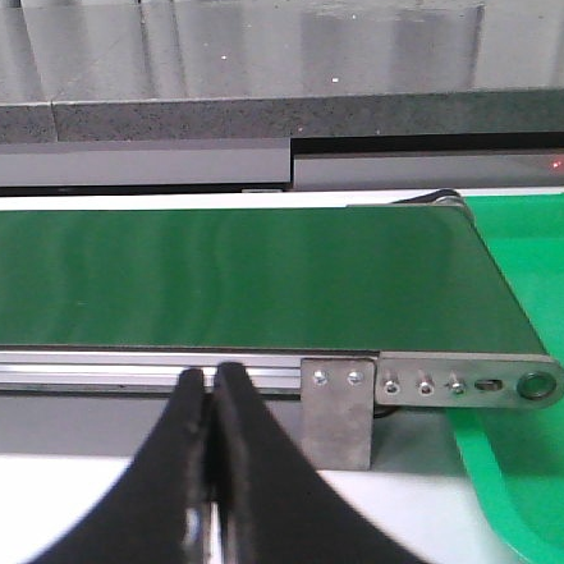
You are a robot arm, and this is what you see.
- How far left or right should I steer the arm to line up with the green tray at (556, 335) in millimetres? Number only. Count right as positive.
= +213
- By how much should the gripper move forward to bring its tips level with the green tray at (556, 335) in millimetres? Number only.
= 242
